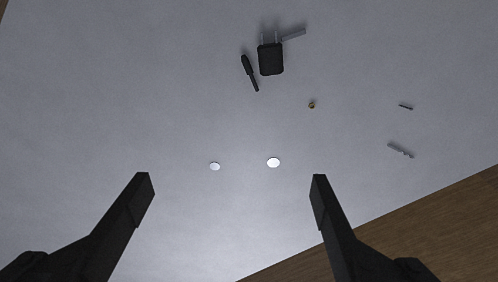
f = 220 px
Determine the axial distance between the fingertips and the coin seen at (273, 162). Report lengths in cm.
Approximately 26.4 cm.
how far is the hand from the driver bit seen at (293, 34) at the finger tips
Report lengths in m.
0.263 m from the fingertips.
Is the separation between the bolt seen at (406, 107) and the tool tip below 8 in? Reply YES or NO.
NO
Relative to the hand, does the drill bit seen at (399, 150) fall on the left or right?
Right, judging by the image.
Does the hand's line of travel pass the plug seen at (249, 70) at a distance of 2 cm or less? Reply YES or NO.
YES
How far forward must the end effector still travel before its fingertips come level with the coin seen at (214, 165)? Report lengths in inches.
Looks like 10.4 in.
